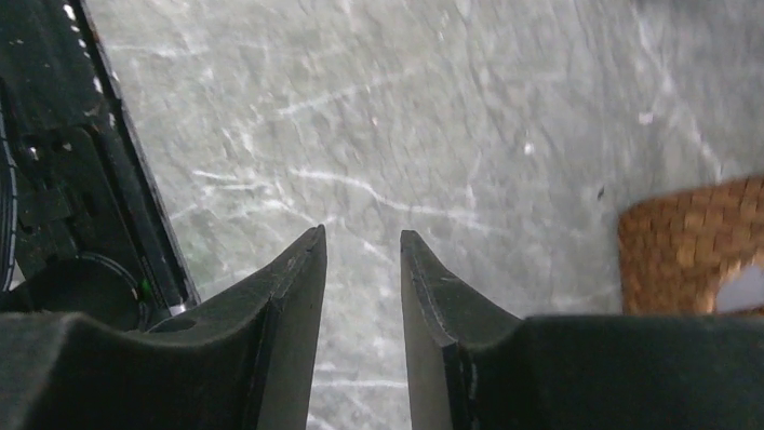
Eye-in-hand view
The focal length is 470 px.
Q1. How far is the wicker basket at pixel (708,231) in front of your fingers, counting only the gripper's forward direction?
A1. 46 mm

Q2. Say whether the arm needs to shift left or right to align with the wicker basket.
A2. Right

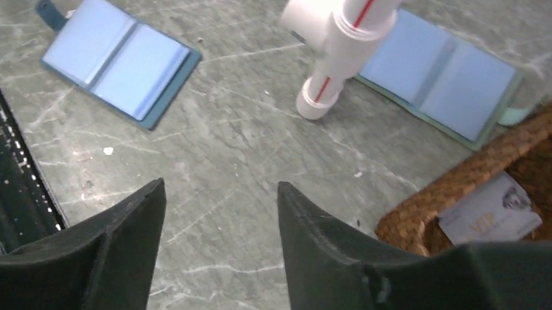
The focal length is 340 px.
Q3. How far is the wicker basket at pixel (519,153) in front of your fingers, counting only the gripper's forward direction?
A3. 87 mm

Q4. Say whether the arm needs to shift left or right to align with the wicker basket.
A4. Right

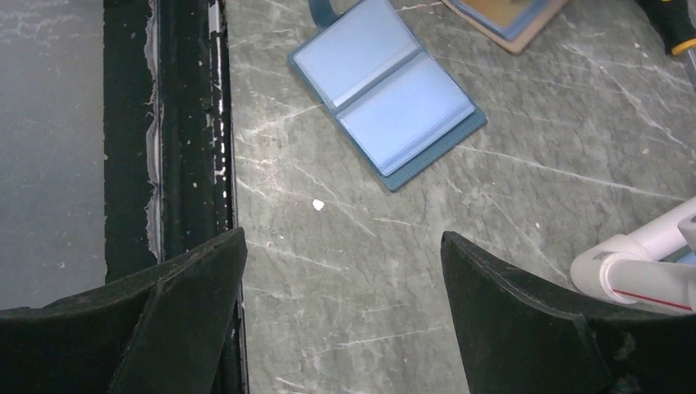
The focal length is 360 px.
Q5. How far is the card holder at pixel (395,100) in front of your fingers, counting only the gripper's forward direction?
A5. 175 mm

Q6. Say whether the arm needs to shift left or right to align with the card holder at pixel (395,100).
A6. Right

